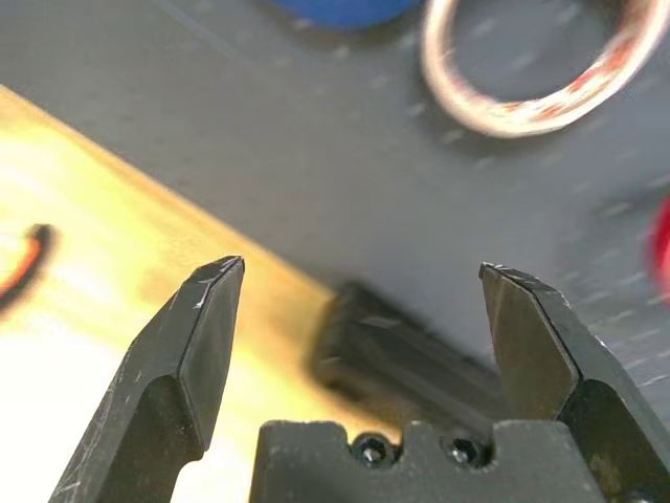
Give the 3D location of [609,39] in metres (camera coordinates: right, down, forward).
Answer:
(0.118, -0.088, 0.173)

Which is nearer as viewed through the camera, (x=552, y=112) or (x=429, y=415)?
(x=552, y=112)

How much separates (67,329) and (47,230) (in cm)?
6.9

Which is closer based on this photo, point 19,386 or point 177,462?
point 177,462

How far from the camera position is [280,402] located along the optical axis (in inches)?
10.31

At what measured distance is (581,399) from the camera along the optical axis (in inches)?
3.05

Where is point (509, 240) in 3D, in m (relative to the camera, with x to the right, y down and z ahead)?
(0.112, -0.005, 0.255)

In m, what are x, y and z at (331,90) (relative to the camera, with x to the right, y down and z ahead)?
(0.002, -0.086, 0.226)

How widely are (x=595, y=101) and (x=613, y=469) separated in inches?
6.55

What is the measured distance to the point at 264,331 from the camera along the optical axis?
0.29m

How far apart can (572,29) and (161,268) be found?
26.0 cm

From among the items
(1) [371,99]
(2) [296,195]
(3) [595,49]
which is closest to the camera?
(3) [595,49]

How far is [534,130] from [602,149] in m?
0.04

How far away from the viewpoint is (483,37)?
182 millimetres

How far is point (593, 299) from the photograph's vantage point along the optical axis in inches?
10.47

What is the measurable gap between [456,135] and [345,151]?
2.52 inches

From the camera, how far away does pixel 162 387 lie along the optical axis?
0.07 m

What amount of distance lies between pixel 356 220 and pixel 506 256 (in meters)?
0.10

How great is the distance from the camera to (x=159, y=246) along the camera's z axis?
11.23 inches

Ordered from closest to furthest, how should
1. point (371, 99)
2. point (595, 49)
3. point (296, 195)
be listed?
point (595, 49)
point (371, 99)
point (296, 195)

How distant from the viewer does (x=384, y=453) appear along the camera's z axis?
0.06m

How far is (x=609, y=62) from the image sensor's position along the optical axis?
175 mm

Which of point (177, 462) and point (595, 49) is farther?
point (595, 49)
